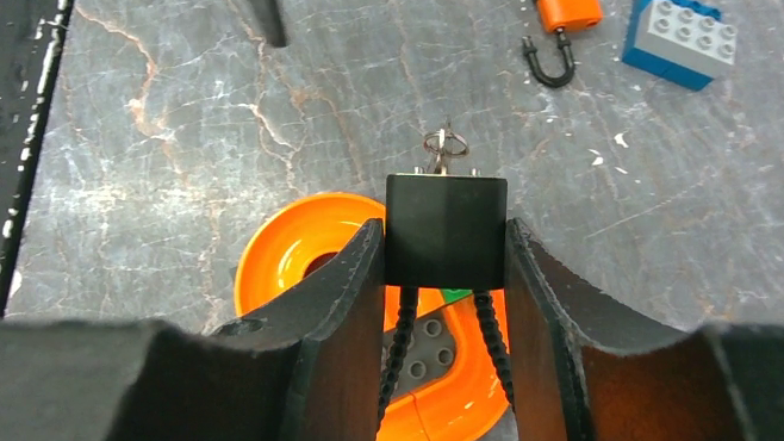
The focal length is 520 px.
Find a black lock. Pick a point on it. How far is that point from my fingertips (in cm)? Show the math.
Where the fingertips would meet: at (447, 227), depth ~ 15.0 cm
Black lock: at (446, 210), depth ~ 13.8 cm
Ahead = object depth - fingertip depth = 13.8 - 15.0 = -1.2 cm
Right of the fingertips ~ 0.0 cm
Down from the fingertips ~ -0.6 cm
Straight-line distance = sqrt(ahead**2 + right**2 + down**2) = sqrt((-1.2)**2 + 0.0**2 + (-0.6)**2) = 1.3 cm
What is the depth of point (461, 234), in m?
0.138
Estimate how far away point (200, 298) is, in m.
0.271
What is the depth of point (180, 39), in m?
0.316
